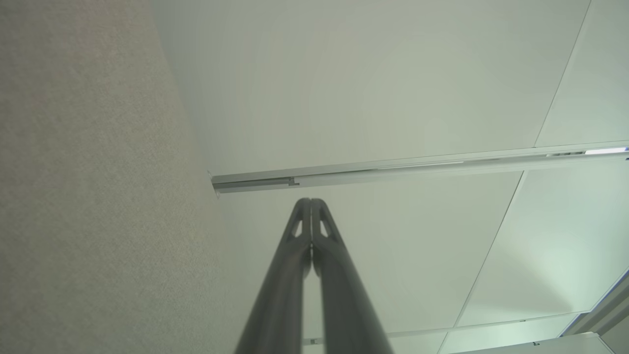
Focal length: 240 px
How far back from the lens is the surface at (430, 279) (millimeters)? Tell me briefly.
Along the camera's viewing axis, the surface at (430, 279) is 1045 mm out.
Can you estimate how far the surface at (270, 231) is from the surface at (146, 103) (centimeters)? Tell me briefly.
The surface at (270, 231) lies at a distance from the surface at (146, 103) of about 63 cm.
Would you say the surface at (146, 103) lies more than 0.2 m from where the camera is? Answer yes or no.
yes
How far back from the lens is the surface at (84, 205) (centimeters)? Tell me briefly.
The distance from the camera to the surface at (84, 205) is 16 cm.
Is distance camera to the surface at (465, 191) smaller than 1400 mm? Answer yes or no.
yes
